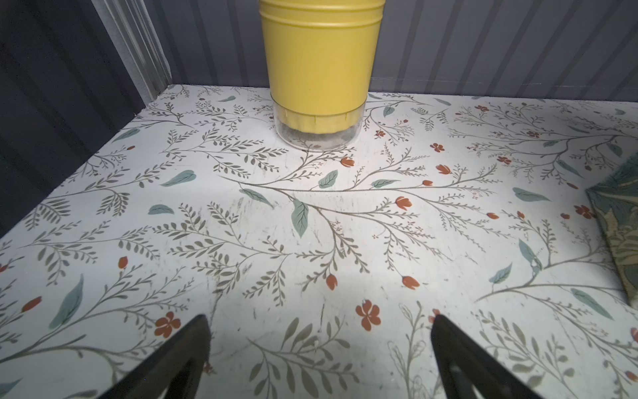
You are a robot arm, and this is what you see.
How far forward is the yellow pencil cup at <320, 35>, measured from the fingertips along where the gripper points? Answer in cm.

About 14.1cm, forward only.

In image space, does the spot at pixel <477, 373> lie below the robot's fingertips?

Yes.

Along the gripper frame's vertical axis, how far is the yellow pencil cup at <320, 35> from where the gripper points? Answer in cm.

The gripper should go 11.4cm up.

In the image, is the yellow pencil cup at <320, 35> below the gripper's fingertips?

No.

